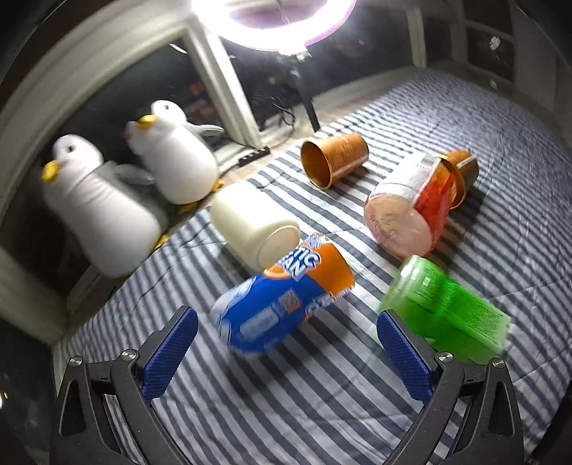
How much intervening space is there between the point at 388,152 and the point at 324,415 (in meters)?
0.386

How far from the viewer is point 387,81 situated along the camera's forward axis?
0.546 meters

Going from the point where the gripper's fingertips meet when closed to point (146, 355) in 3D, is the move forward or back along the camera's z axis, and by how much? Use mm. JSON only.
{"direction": "back", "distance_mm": 62}

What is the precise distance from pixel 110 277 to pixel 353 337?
0.429 metres

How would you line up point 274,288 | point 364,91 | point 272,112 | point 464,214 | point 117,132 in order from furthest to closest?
point 364,91
point 272,112
point 117,132
point 464,214
point 274,288

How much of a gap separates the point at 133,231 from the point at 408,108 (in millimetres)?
637

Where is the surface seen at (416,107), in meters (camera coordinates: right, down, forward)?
(0.318, -0.337, 0.398)

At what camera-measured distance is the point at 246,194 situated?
0.253 metres

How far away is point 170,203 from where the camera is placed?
384mm

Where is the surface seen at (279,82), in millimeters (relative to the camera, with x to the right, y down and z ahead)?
(-18, -348, 384)

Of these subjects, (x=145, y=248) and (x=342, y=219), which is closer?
(x=342, y=219)

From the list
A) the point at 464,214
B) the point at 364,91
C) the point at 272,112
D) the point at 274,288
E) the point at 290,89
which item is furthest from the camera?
the point at 364,91

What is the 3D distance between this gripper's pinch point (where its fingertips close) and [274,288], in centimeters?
4.8

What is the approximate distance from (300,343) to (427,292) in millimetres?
130

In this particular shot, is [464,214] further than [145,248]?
No

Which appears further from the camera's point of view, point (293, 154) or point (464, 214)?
point (293, 154)

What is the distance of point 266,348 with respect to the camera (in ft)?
0.583

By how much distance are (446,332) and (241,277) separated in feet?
0.753

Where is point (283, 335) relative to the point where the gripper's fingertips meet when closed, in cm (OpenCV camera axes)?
(-0.3, 4.5, 5.0)

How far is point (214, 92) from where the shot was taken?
36.4 cm

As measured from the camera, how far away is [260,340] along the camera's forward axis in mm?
170

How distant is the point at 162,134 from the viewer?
0.281 metres

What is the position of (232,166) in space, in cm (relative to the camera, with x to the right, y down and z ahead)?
(-11.9, -16.5, 44.3)

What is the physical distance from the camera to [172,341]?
0.280 feet

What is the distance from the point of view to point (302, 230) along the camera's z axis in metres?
0.284

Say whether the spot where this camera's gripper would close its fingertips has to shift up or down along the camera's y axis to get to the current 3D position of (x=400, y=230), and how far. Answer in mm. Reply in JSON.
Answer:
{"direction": "up", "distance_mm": 47}

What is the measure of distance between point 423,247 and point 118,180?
0.436m
